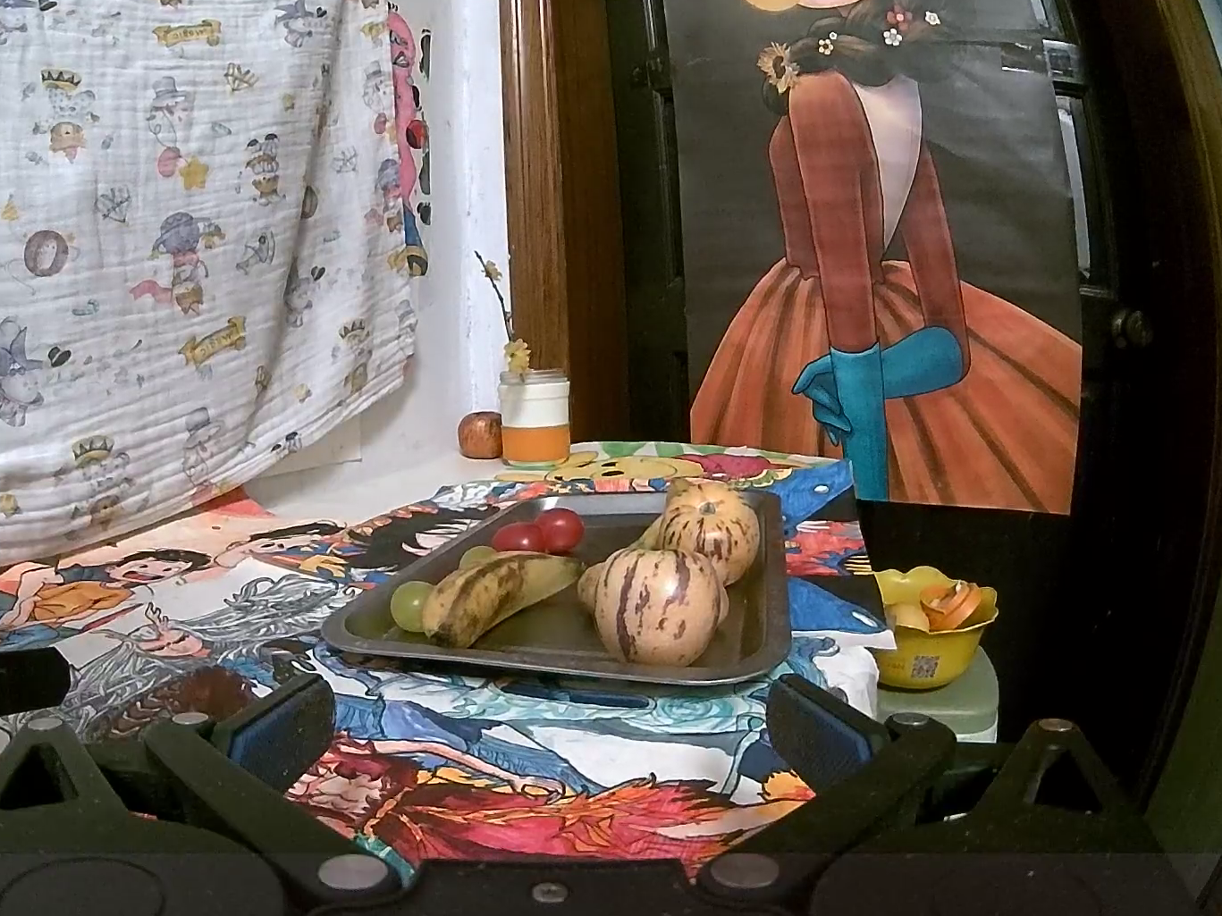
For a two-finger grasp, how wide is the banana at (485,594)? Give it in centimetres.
2.9 cm or so.
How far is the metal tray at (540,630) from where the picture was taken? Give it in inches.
Roughly 12.2 in from the viewpoint.
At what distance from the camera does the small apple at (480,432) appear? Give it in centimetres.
81.5 cm, roughly.
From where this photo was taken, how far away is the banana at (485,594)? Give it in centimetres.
I'd say 29.6 cm.
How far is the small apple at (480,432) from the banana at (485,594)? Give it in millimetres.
My estimate is 540 mm.
